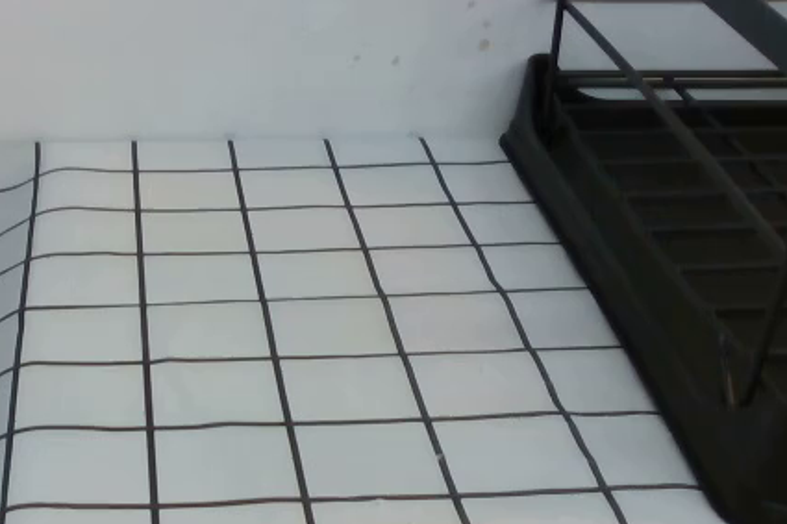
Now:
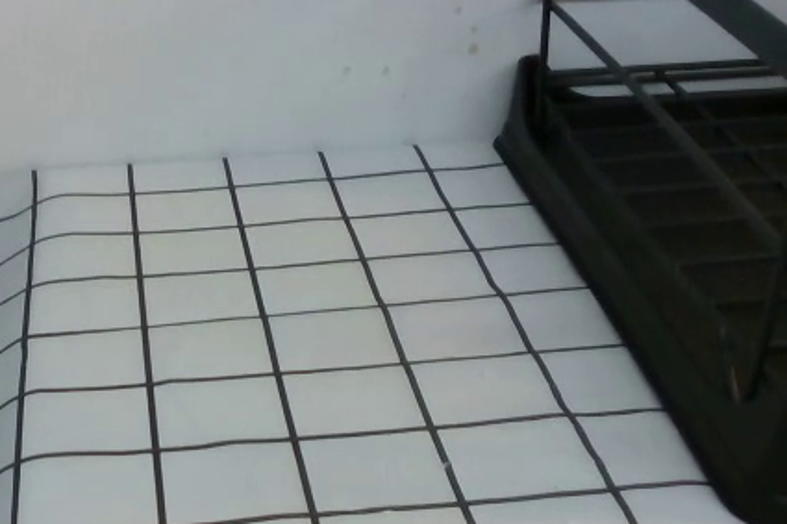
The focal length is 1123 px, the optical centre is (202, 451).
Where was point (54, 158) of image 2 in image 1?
[58, 131]
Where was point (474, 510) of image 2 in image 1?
[466, 503]
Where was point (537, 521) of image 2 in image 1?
[528, 516]
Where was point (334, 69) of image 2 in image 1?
[344, 56]
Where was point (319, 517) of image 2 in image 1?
[311, 502]
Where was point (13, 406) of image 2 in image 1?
[8, 377]
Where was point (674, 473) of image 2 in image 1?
[666, 475]
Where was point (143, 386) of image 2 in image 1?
[139, 363]
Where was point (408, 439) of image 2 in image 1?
[403, 430]
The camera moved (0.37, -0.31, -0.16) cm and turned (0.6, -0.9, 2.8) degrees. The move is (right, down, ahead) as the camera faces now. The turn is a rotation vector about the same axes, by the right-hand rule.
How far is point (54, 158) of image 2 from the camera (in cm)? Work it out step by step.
Match in image 1: (58, 131)
Lens distortion: small
Corrected for the turn = (58, 131) rotated by (-0.6, 0.9, -2.8) degrees = (61, 151)
Parallax in x = 61 - 54 = 7 px, too small to triangulate
Depth ~ 58.0 cm
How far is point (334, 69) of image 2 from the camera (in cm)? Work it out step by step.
Match in image 1: (344, 56)
Lens distortion: small
Corrected for the turn = (344, 56) rotated by (-0.6, 0.9, -2.8) degrees = (342, 62)
Parallax in x = 342 - 334 = 8 px, too small to triangulate
Depth ~ 56.3 cm
